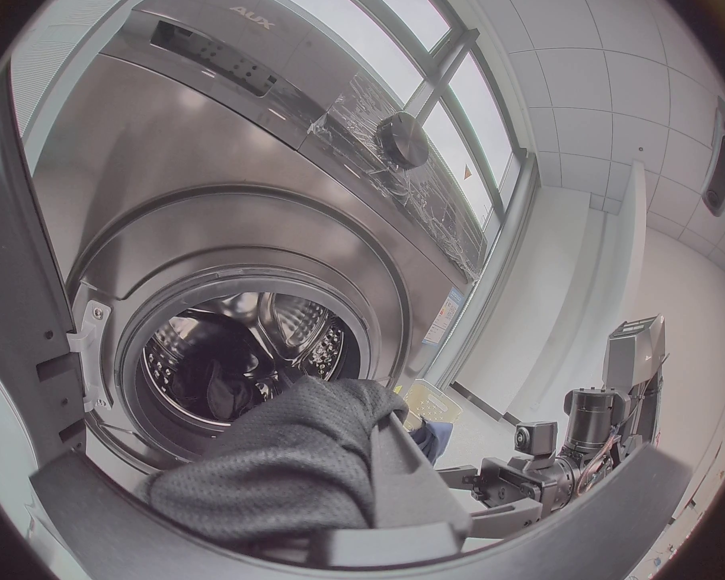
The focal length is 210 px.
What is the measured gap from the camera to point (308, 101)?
0.401 ft

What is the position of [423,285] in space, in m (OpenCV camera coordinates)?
(0.086, -0.006, 0.288)

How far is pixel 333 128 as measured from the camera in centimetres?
14.3

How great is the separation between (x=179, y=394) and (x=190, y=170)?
1.449 feet

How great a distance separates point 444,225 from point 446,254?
4.6 cm

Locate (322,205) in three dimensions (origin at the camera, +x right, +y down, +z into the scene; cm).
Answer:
(-3.6, -7.5, 17.4)

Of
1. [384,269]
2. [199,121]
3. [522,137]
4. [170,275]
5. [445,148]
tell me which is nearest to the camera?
[199,121]

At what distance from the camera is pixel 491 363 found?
1997 millimetres

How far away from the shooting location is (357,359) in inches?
11.40

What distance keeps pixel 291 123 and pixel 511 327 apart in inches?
99.77

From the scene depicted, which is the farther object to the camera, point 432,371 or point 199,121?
point 432,371

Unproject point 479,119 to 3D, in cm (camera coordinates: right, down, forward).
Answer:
(101.4, -145.3, 130.5)

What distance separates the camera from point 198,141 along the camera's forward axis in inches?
3.92

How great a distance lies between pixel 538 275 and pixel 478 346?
105.1 cm

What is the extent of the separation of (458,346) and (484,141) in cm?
198.8

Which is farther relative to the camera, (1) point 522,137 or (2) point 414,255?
(1) point 522,137

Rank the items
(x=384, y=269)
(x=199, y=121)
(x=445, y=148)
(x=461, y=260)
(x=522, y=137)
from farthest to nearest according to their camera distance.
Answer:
(x=522, y=137) → (x=445, y=148) → (x=461, y=260) → (x=384, y=269) → (x=199, y=121)

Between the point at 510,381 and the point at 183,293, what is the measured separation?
260.4 cm

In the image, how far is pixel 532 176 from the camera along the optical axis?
180.5 centimetres

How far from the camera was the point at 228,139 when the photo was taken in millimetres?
110

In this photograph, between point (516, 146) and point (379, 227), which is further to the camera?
point (516, 146)

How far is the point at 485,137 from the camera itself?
1439 mm

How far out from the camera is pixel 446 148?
4.034 ft
